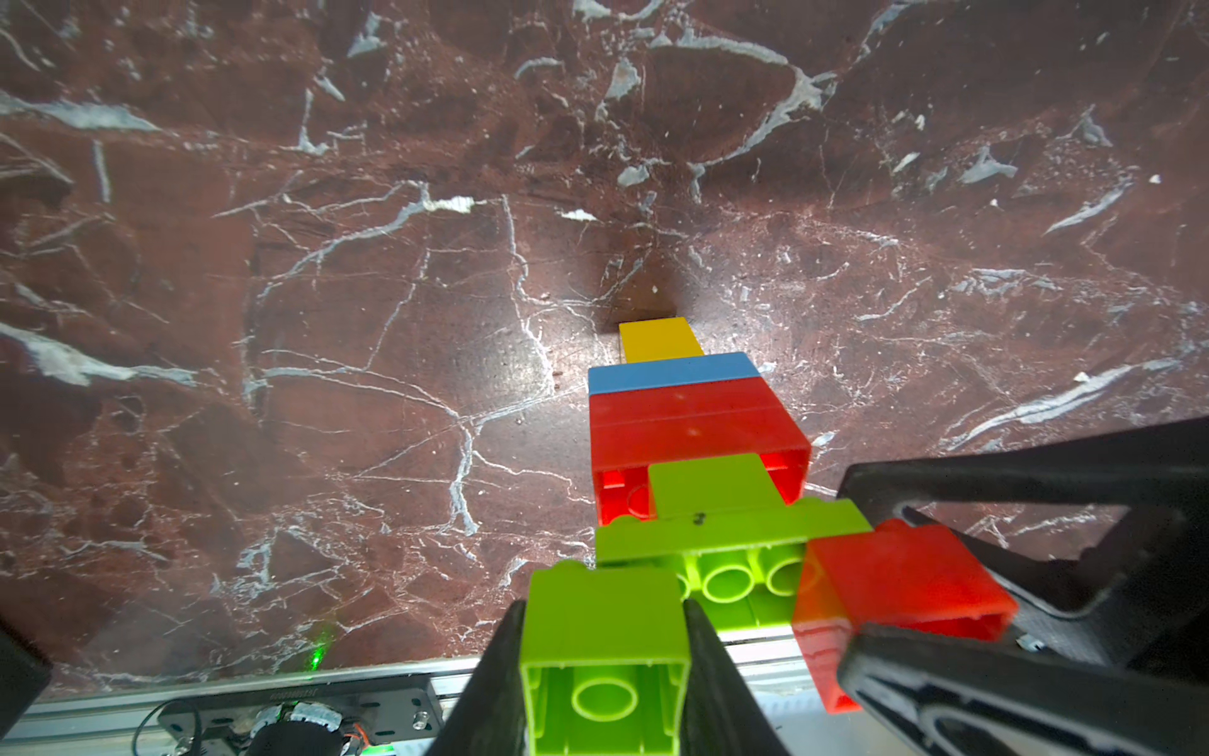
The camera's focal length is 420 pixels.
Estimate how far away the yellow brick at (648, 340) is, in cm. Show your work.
Physical size ≈ 3.2 cm
Endpoints: (621, 343), (693, 336)
Size in the image = √((693 - 621)² + (343 - 336)²) = 72 px
Distance = focal length · physical size / size in the image = 420 · 3.2 / 72 = 18.7 cm
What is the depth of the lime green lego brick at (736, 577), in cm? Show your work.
Physical size ≈ 3.0 cm
Endpoints: (730, 509), (742, 629)
Size in the image = √((742 - 730)² + (629 - 509)²) = 121 px
Distance = focal length · physical size / size in the image = 420 · 3.0 / 121 = 10.4 cm
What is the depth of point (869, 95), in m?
0.171
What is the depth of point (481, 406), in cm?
22.4
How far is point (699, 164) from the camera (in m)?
0.178
